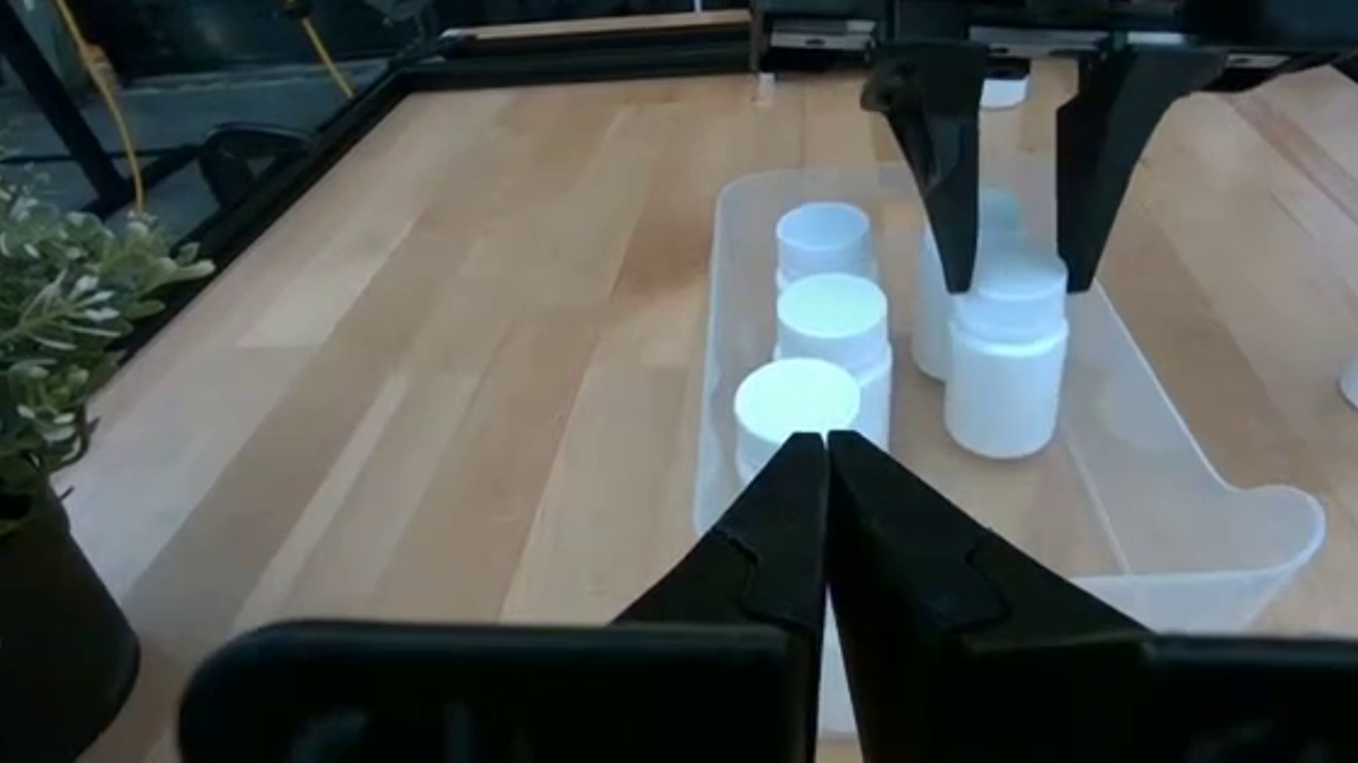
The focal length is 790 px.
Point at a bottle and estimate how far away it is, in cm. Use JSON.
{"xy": [1006, 317], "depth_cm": 26.1}
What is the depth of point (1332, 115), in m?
0.499
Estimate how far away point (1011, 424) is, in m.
0.284
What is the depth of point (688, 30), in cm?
68.9
